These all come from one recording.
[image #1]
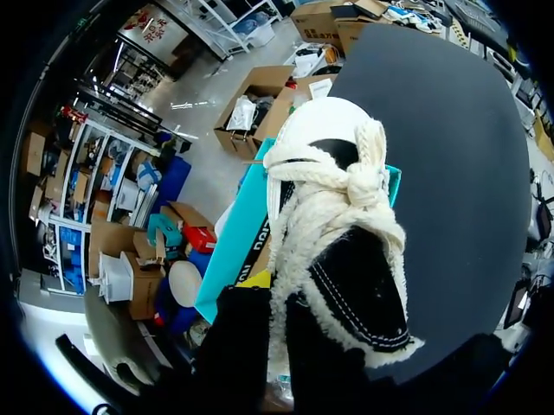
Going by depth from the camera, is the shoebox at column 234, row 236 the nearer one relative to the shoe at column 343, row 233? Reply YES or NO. NO
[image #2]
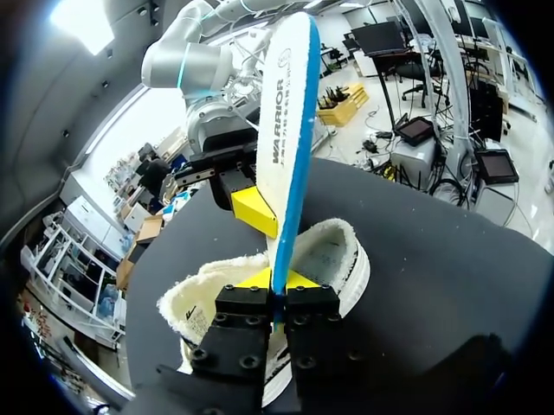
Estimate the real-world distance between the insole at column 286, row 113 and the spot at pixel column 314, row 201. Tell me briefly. ~0.192 m
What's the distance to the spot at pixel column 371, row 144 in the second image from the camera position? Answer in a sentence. The depth is 1.389 m.
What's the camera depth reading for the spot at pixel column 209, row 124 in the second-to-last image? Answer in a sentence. That's 1.963 m.
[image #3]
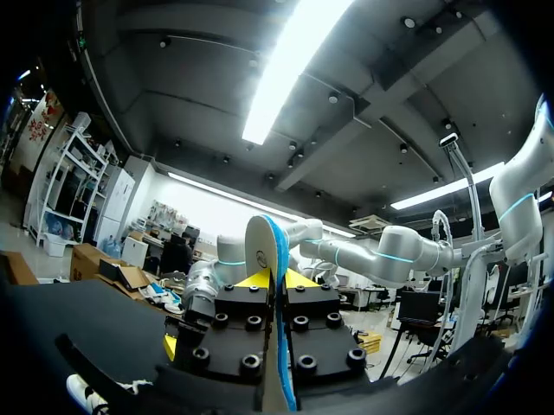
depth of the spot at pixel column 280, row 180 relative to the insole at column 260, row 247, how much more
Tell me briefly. 4.370 m, approximately.
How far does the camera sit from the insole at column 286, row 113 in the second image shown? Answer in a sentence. It's about 0.085 m away.
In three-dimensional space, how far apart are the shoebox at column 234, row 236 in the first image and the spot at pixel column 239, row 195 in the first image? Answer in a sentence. That's roughly 0.078 m.
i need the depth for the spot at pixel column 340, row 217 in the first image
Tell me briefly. Estimated at 0.072 m.
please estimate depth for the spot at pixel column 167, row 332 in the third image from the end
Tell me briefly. Close to 1.055 m.
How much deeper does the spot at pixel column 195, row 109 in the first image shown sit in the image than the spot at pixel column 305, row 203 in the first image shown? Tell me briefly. About 2.191 m.
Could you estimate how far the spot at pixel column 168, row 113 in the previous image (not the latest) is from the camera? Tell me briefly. About 3.440 m from the camera.
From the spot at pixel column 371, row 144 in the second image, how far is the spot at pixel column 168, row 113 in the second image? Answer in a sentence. My estimate is 4.321 m.
